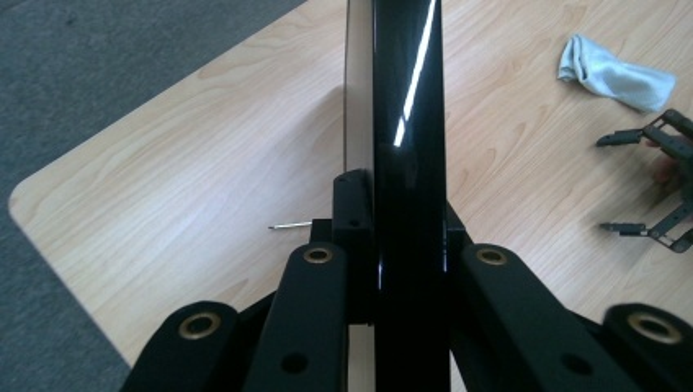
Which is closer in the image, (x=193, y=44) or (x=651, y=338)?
(x=651, y=338)

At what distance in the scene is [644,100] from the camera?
0.408 m

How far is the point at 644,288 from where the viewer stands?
0.412 meters

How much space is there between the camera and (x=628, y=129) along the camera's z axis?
1.393ft

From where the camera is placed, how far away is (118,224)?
32.9 cm

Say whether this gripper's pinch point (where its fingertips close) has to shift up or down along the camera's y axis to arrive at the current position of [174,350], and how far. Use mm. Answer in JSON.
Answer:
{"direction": "down", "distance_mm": 16}

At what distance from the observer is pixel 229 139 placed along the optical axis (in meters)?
0.351

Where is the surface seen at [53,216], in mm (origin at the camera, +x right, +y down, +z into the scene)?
(-268, 18, 321)

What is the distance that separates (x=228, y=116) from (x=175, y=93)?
0.179 ft

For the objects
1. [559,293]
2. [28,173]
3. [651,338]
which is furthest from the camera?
[28,173]

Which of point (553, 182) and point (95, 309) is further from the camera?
point (553, 182)

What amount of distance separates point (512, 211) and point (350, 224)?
357mm

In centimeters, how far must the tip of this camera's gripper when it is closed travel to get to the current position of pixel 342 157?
25.8

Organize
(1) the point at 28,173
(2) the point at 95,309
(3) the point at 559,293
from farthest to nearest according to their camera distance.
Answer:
(1) the point at 28,173
(3) the point at 559,293
(2) the point at 95,309

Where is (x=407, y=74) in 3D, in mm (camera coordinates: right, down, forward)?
(14, -27, 80)

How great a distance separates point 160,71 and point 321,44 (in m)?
0.793

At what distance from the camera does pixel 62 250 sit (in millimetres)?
320

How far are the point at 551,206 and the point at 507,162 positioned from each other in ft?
0.238

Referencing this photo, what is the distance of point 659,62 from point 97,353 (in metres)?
1.259

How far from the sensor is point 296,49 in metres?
0.369

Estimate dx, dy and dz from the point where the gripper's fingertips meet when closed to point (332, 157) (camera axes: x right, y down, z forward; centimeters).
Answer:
(-2.4, -4.7, 25.2)

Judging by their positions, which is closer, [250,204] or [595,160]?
[250,204]

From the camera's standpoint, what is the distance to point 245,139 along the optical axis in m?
0.353

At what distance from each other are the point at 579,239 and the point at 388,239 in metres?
0.418

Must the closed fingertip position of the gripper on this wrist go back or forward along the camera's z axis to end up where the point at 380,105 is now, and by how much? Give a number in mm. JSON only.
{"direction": "back", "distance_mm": 34}

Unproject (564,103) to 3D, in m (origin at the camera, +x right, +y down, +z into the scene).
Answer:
(0.256, -0.109, 0.414)

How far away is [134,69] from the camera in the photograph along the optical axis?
0.961m
